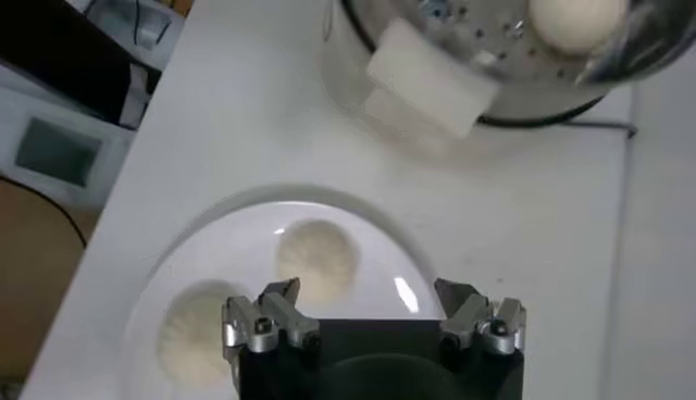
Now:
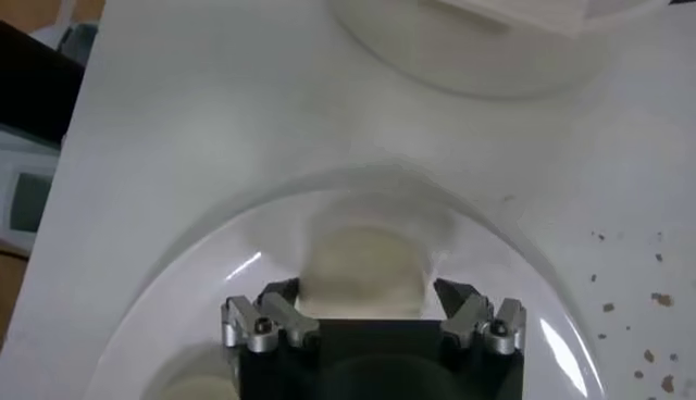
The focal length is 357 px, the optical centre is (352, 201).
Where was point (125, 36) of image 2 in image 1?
[187, 67]
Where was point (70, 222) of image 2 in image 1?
[132, 189]
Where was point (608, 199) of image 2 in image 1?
[480, 240]
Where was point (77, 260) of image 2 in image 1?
[134, 215]
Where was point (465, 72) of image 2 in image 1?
[411, 140]
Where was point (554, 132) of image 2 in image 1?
[457, 191]
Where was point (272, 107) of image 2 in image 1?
[279, 138]
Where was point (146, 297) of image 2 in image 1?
[181, 247]
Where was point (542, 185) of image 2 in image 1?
[441, 223]
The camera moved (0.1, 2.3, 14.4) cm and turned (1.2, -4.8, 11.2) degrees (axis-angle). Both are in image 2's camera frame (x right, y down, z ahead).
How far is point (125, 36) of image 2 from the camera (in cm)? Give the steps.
Match in image 1: (187, 67)
Lens distortion: small
Corrected for the turn = (187, 67) rotated by (-1.2, 4.8, -11.2) degrees = (202, 110)
Parallax in x = 202 - 125 = 77 px
Pixels from centre = 202 - 352 = -150 px
Depth = (focal length * move right - pixels from centre * move ahead) / parallax = (357 * 0.1 - (-150) * 14.4) / 77 = (35.7 - (-2160)) / 77 = 2195.7 / 77 = 28.5 cm
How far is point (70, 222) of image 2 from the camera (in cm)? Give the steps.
Match in image 1: (132, 189)
Lens distortion: small
Corrected for the turn = (132, 189) rotated by (-1.2, 4.8, -11.2) degrees = (173, 235)
Parallax in x = 173 - 70 = 103 px
Pixels from centre = 173 - 352 = -179 px
Depth = (focal length * move right - pixels from centre * move ahead) / parallax = (357 * 0.1 - (-179) * 14.4) / 103 = (35.7 - (-2577.6)) / 103 = 2613.3 / 103 = 25.4 cm
